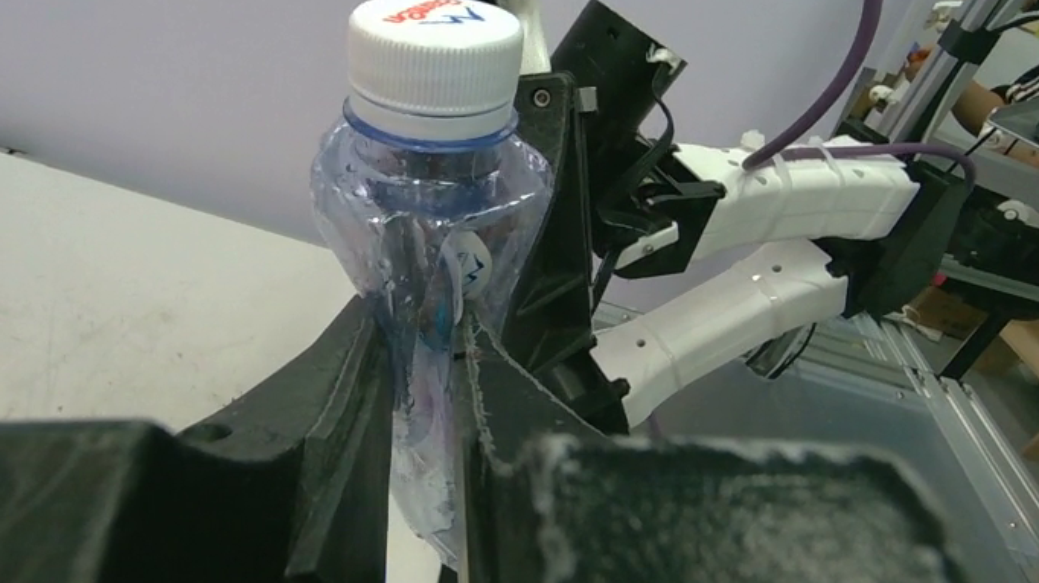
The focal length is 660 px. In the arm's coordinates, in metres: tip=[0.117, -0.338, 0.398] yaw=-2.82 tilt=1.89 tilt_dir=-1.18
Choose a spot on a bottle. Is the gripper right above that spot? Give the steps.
Bottle: pixel (431, 181)
Going straight down, the gripper lands at: (421, 310)
Offset right in the picture ≈ -0.006 m
Offset up in the picture ≈ -0.015 m (measured in the arm's xy plane; from this camera angle, the point appears above the landing spot)
Picture right, in the arm's axes = (cos(yaw), sin(yaw)) = (cos(-2.82), sin(-2.82)) = (-0.949, -0.316)
Picture up, in the arm's axes = (-sin(yaw), cos(yaw)) = (0.316, -0.949)
Move = offset right * picture right + offset up * picture up = -0.006 * (-0.949, -0.316) + (-0.015) * (0.316, -0.949) = (0.001, 0.016) m
Goal = tip + move = (0.117, -0.338) + (0.001, 0.016) = (0.118, -0.322) m
Distance to move = sqrt(0.001^2 + 0.016^2) = 0.016 m
Lined up (within 0.02 m)? 0.016 < 0.02, so yes
